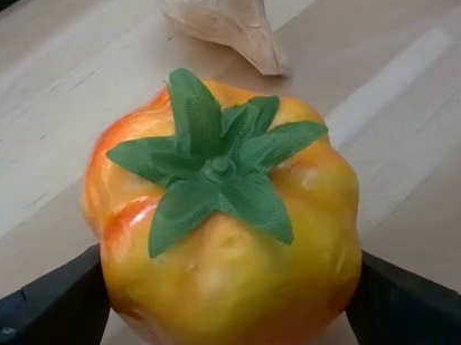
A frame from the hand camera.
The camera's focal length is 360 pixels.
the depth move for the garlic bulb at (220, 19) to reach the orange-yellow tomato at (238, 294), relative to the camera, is closer
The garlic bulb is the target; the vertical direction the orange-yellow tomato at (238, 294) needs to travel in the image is up.
